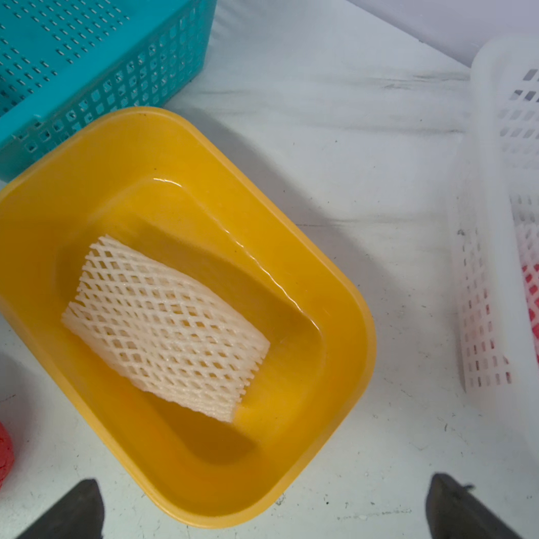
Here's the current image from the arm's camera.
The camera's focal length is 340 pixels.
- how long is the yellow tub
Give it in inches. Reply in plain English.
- It's 9.6 inches long.
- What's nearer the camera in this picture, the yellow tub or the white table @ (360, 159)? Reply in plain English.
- Looks like the yellow tub.
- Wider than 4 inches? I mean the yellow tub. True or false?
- true
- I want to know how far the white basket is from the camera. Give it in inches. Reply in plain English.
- That's 7.5 inches.
